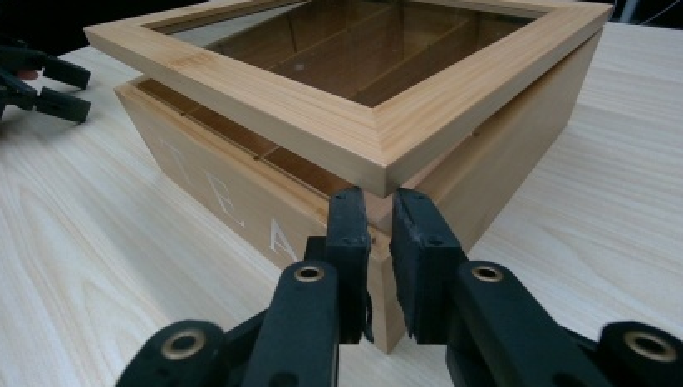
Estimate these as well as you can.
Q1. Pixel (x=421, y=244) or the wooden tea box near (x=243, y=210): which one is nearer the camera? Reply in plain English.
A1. Of pixel (x=421, y=244) and the wooden tea box near (x=243, y=210), the camera is closer to pixel (x=421, y=244).

